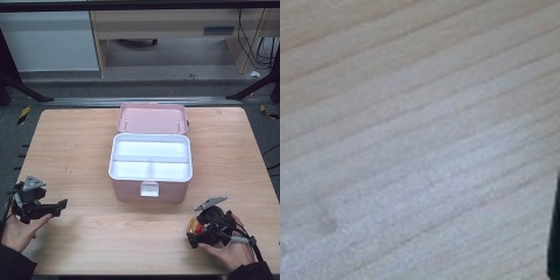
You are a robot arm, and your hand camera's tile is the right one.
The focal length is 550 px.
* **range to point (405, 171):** 17.3 cm
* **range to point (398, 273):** 15.8 cm
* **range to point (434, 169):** 17.5 cm
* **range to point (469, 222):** 17.0 cm
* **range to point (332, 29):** 19.1 cm
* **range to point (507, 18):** 20.7 cm
